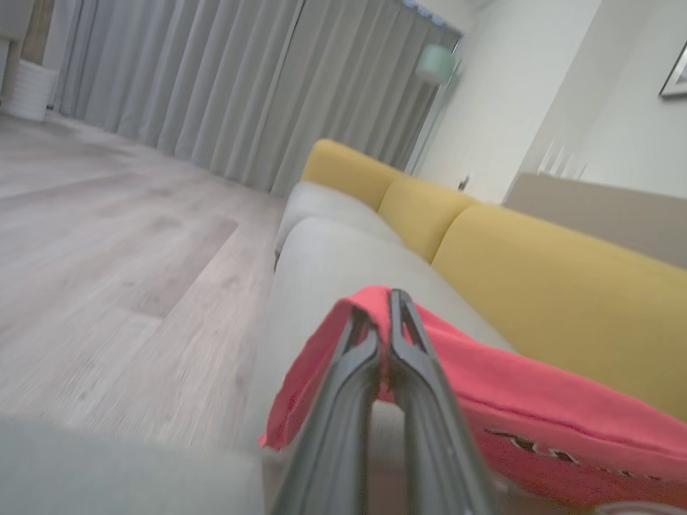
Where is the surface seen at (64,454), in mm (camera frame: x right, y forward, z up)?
(-172, 221, -122)

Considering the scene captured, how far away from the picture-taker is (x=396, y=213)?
2223mm

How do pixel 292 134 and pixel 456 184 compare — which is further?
pixel 292 134

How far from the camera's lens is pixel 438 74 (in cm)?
285.8

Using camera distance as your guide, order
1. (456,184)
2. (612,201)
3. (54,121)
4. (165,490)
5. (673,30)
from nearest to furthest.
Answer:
(165,490)
(612,201)
(673,30)
(456,184)
(54,121)

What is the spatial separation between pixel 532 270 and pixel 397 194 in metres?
1.501

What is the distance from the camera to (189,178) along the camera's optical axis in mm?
2768

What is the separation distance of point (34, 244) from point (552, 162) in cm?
209.2

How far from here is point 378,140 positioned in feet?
11.427

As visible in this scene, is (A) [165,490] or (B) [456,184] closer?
(A) [165,490]

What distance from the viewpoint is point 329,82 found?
328.5 cm

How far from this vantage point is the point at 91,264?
1141 mm

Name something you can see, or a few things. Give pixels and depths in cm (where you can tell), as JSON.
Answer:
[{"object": "wooden floor", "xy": [67, 249], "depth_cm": 116.9}, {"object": "garment", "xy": [539, 415]}, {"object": "yellow backrest", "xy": [603, 307], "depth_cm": 68.2}]

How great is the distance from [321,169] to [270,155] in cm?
96.0

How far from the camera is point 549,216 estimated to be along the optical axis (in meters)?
1.359

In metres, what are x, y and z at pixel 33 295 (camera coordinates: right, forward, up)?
(-0.760, 0.911, -0.095)

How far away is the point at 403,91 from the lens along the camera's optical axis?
338.1 cm

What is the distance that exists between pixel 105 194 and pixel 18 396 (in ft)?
4.395
